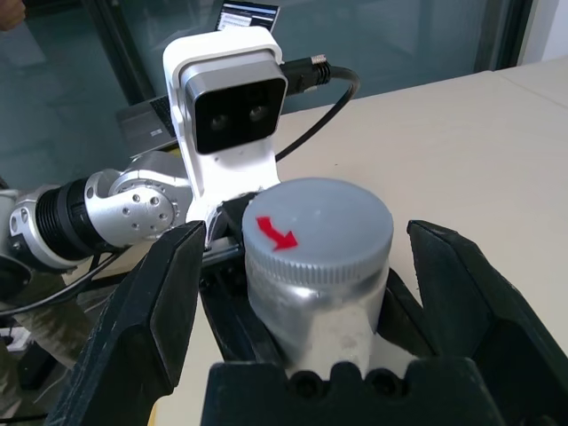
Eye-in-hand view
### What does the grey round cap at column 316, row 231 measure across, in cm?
4.6 centimeters.

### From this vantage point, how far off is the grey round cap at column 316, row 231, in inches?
4.3 inches.

